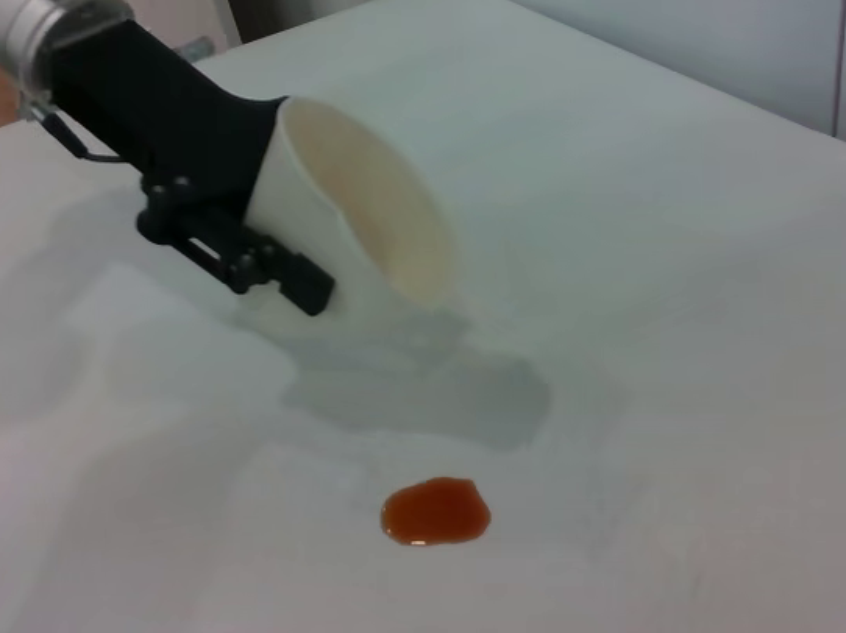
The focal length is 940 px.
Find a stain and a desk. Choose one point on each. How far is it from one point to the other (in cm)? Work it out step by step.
Stain: pixel (433, 512), depth ≈ 37.4 cm
Desk: pixel (739, 399), depth ≈ 40.0 cm
Gap in the image plane ≈ 13.5 cm
Depth gap = 40.0 - 37.4 = 2.6 cm
Total distance = sqrt(gap in the image plane^2 + depth gap^2) = sqrt(13.5^2 + 2.6^2) = 13.7 cm
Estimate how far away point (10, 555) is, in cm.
38.8
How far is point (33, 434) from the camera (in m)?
0.446
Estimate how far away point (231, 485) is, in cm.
40.1
